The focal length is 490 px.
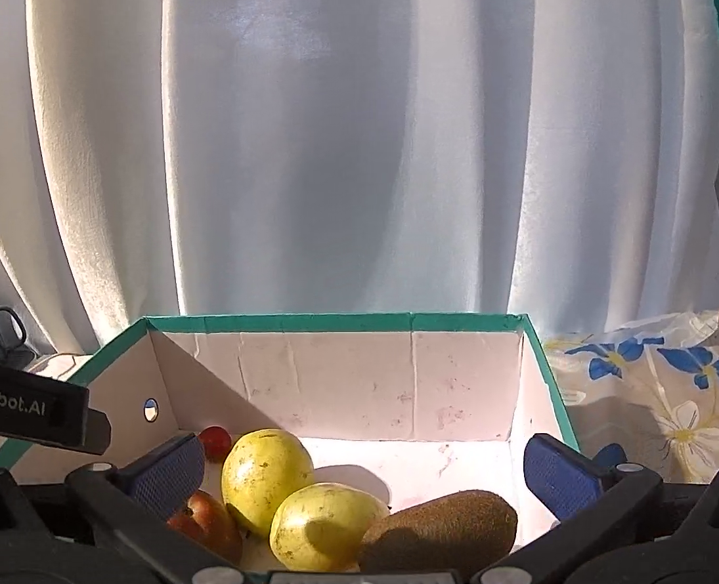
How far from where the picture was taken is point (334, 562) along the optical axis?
217 millimetres

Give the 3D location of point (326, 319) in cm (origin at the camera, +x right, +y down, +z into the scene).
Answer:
(-2.2, 1.8, 33.1)

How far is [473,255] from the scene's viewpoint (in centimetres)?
47.5

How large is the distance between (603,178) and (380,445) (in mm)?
321

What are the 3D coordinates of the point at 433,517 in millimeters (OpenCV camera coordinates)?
(29, 87, 173)

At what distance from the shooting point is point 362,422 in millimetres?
358

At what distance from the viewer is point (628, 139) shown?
0.399m

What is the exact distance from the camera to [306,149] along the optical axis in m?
0.432

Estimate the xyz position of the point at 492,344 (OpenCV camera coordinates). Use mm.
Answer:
(89, 34, 319)

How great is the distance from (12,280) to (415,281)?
0.463 meters

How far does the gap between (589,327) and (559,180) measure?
0.164m

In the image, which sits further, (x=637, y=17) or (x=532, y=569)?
(x=637, y=17)

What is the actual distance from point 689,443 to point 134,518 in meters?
0.395

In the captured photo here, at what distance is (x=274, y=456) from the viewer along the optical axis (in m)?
0.275

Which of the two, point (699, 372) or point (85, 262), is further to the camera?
point (85, 262)

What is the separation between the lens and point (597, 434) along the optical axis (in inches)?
13.27

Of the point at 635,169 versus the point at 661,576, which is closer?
the point at 661,576

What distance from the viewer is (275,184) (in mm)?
441

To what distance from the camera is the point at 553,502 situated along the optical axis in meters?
0.105

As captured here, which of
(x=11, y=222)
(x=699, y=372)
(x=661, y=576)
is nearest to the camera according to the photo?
(x=661, y=576)

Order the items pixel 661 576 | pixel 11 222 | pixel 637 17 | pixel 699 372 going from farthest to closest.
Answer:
pixel 11 222 → pixel 699 372 → pixel 637 17 → pixel 661 576

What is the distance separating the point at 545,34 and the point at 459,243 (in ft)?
0.730

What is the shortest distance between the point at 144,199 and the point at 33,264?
187mm
